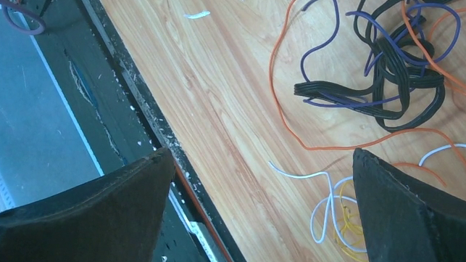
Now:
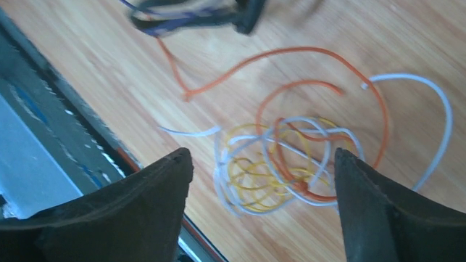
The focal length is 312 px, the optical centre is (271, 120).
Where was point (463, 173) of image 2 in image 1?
out of view
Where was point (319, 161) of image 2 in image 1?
hidden
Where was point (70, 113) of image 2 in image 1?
[132, 109]
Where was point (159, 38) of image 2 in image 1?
[274, 89]
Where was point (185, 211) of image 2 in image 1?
[231, 230]
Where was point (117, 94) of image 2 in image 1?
[203, 114]
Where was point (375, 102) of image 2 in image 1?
hidden
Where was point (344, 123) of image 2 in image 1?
hidden
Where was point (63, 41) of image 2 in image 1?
[161, 49]
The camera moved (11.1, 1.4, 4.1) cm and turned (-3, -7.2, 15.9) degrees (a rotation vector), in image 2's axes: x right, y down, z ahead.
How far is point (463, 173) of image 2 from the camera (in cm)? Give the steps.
In image 1: out of view, so can't triangulate
Estimated depth ≈ 14.4 cm
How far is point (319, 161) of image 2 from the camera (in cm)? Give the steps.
In image 1: hidden, so can't triangulate
Estimated depth ≈ 18.7 cm
